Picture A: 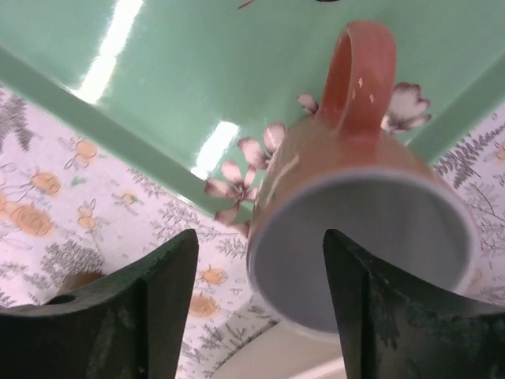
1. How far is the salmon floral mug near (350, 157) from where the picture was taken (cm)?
11.0
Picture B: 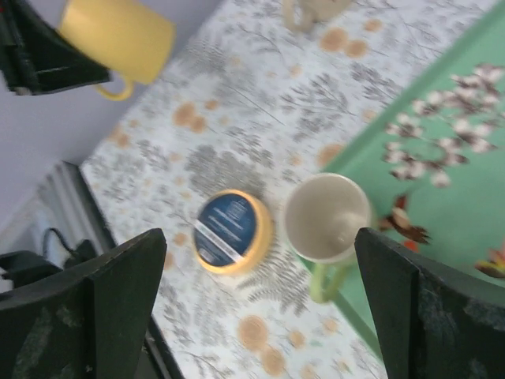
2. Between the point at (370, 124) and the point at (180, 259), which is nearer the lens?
point at (370, 124)
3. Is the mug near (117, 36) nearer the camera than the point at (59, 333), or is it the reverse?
point at (59, 333)
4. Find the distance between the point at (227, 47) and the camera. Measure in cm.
58.3
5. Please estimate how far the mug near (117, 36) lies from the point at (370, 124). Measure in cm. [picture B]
30.1
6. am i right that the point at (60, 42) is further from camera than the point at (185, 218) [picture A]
no
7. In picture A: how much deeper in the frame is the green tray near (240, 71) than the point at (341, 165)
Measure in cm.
8.4
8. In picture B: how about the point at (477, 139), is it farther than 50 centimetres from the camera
no
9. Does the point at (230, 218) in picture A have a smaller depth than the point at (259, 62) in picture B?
yes
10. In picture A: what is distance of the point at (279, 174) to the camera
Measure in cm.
12.9
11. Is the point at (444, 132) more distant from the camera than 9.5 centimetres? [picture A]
yes
